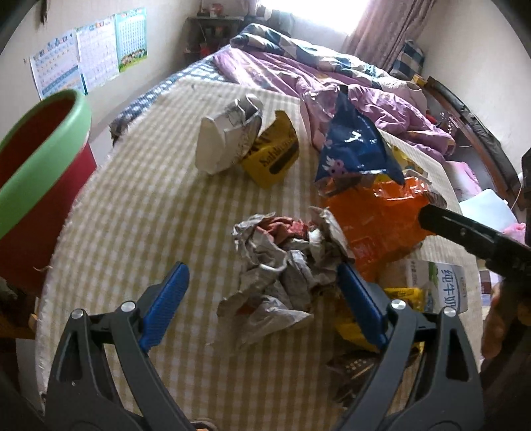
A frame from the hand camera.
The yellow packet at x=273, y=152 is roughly 3.6 cm across.
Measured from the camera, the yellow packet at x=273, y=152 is 15.8 cm away.
